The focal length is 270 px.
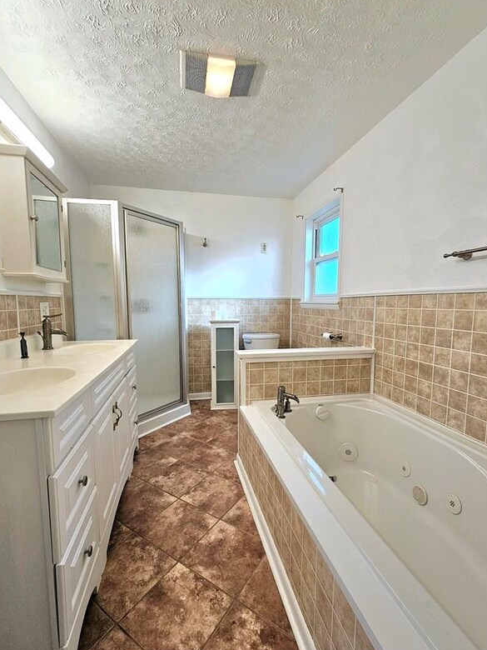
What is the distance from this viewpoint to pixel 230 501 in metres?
1.58

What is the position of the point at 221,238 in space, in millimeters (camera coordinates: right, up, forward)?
(-257, 1001, 3177)

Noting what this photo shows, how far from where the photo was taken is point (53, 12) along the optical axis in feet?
3.69

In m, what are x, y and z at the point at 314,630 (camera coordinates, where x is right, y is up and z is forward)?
(0.22, -0.97, 0.84)

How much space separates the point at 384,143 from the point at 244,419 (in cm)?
200

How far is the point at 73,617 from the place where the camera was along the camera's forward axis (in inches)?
30.8

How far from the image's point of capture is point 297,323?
3.21 meters

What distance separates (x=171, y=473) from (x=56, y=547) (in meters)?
1.21

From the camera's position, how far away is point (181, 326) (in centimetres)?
281

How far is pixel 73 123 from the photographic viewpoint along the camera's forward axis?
73.0 inches

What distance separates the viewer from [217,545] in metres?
1.28

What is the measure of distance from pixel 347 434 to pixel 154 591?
4.17 feet

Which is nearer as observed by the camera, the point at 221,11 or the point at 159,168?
the point at 221,11

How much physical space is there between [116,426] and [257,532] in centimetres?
90

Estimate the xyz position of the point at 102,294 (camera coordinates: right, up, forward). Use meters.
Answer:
(-1.18, 0.25, 2.24)

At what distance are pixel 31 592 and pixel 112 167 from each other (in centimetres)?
286

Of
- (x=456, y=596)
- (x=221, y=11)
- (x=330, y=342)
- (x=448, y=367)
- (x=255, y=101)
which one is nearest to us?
(x=456, y=596)

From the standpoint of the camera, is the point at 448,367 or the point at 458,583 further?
the point at 448,367

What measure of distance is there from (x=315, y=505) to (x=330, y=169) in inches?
101

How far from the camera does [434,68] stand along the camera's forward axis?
1.39 metres

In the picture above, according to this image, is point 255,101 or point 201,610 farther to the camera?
point 255,101

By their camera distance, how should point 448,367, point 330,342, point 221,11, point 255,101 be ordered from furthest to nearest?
point 330,342
point 255,101
point 448,367
point 221,11

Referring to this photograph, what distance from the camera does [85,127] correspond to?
1900 mm
